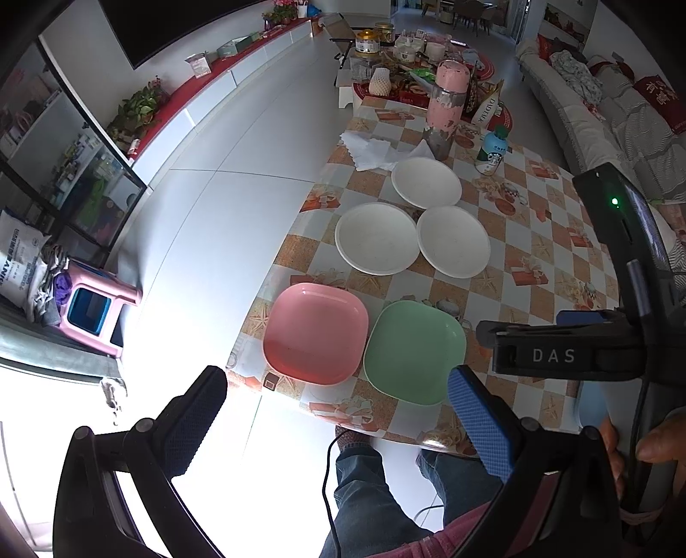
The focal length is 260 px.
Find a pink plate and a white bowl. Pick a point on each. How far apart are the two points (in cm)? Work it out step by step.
Pink plate: pixel (315, 336), depth ≈ 38.2 cm
White bowl: pixel (375, 235), depth ≈ 44.0 cm
Difference in the image plane ≈ 18.8 cm
Depth difference = 44.0 - 38.2 = 5.8 cm
Distance = sqrt(difference in the image plane^2 + depth difference^2) = sqrt(18.8^2 + 5.8^2) = 19.7 cm
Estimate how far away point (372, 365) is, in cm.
36.7
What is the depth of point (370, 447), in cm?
71.7
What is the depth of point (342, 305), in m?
0.392
